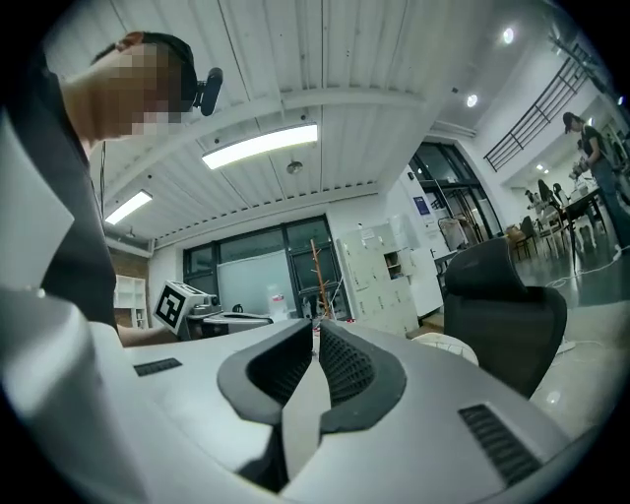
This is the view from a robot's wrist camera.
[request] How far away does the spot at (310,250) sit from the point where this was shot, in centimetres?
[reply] 309.0
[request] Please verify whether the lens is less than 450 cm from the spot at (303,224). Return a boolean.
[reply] True
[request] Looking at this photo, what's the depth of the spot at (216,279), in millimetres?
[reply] 2871
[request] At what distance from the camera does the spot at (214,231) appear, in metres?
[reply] 2.843
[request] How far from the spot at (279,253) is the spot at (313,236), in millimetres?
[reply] 824
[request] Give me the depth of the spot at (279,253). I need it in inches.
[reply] 120.8
